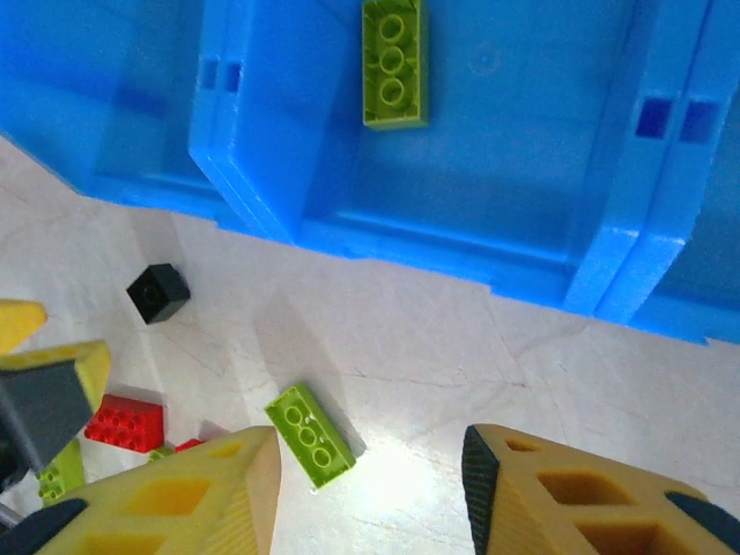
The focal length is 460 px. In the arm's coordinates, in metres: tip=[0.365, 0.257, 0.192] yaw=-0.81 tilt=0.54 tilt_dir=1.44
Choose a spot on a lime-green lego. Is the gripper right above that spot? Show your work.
Lime-green lego: pixel (296, 415)
Spot straight below the gripper: (479, 326)
Gap right in the picture ≈ -0.118 m
Gap up in the picture ≈ -0.064 m
Picture right, in the arm's axes = (cos(yaw), sin(yaw)) = (cos(-0.81), sin(-0.81)) = (0.689, -0.724)
Picture up, in the arm's axes = (-sin(yaw), cos(yaw)) = (0.724, 0.689)
Move = gap right × picture right + gap up × picture up = -0.118 × (0.689, -0.724) + (-0.064) × (0.724, 0.689) = (-0.128, 0.041) m
New position = tip + move = (0.365, 0.257) + (-0.128, 0.041) = (0.237, 0.298) m
Distance to move = √((-0.128)² + 0.041²) = 0.134 m
Lined up (within 0.02 m)? 0.134 ≥ 0.02, so no
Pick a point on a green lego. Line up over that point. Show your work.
Green lego: pixel (394, 23)
Spot straight below the gripper: (479, 326)
Gap right in the picture ≈ -0.040 m
Gap up in the picture ≈ 0.162 m
Picture right, in the arm's axes = (cos(yaw), sin(yaw)) = (cos(-0.81), sin(-0.81)) = (0.689, -0.724)
Picture up, in the arm's axes = (-sin(yaw), cos(yaw)) = (0.724, 0.689)
Move = gap right × picture right + gap up × picture up = -0.040 × (0.689, -0.724) + 0.162 × (0.724, 0.689) = (0.090, 0.141) m
New position = tip + move = (0.365, 0.257) + (0.090, 0.141) = (0.455, 0.398) m
Distance to move = √(0.090² + 0.141²) = 0.167 m
Lined up before the move (within 0.02 m)? 0.167 ≥ 0.02, so no
